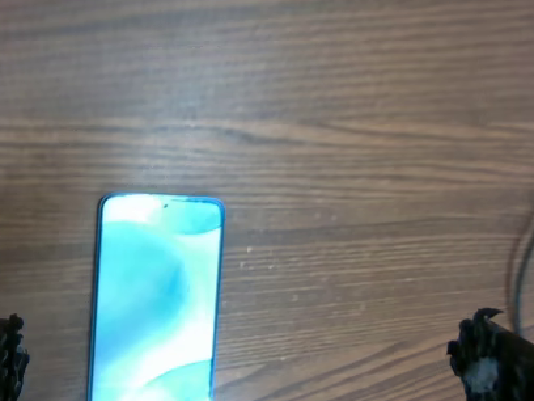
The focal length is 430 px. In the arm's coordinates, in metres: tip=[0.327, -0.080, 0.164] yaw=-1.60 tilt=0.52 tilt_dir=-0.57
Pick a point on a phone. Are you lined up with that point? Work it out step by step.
Phone: pixel (161, 229)
Spot straight below the gripper: (147, 243)
Error right in the image ≈ 0.009 m
Error up in the image ≈ 0.008 m
Image right, in the arm's axes = (cos(yaw), sin(yaw)) = (cos(-1.60), sin(-1.60)) = (-0.029, -1.000)
Image up, in the arm's axes = (-sin(yaw), cos(yaw)) = (1.000, -0.029)
Move = error right · image right + error up · image up = 0.009 · (-0.029, -1.000) + 0.008 · (1.000, -0.029) = (0.008, -0.009) m
Target = tip + move = (0.327, -0.080) + (0.008, -0.009) = (0.335, -0.089) m
Length of the move = √(0.008² + (-0.009)²) = 0.012 m
Lined up (within 0.02 m)? 0.012 < 0.02, so yes
